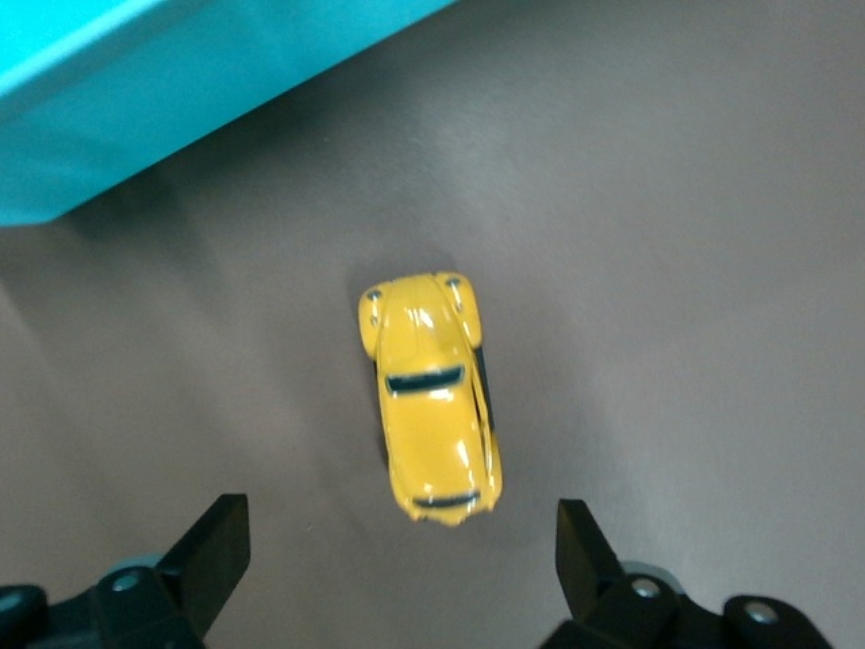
<question>Camera distance of the bin seen at (162, 95)?</question>
<answer>About 0.154 m</answer>
<question>Report the car seen at (430, 406)'s offset above or below the gripper's aim line in the gripper frame.</question>
<answer>Up by 0.031 m</answer>
<question>How much approach distance remains between the fingertips and the car seen at (430, 406)?</question>
<answer>About 0.037 m</answer>
